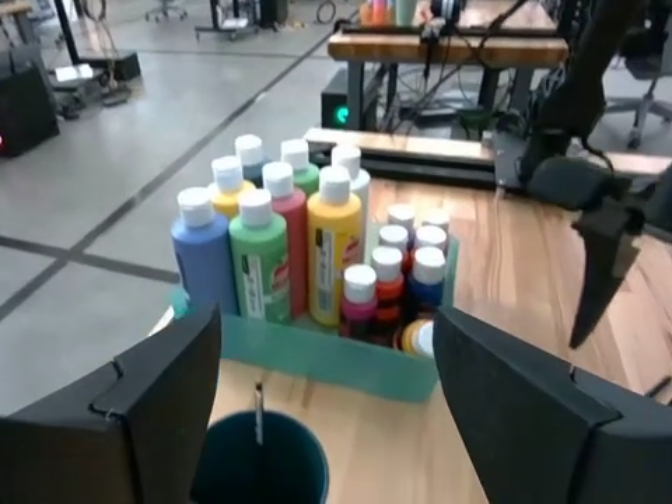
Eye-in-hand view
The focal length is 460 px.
- the dark cup at x=277, y=473 up/down offset (gripper frame): down: 174 millimeters
- the dark cup at x=277, y=473 offset from gripper (L/R): left: 17 millimeters
- the green tray at x=300, y=349 height off gripper centerline, wrist view: down: 157 millimeters
- approach-axis distance from the gripper tips to the dark cup at x=277, y=473: 127 millimeters
- remaining gripper advance to the green tray at x=300, y=349: 248 millimeters
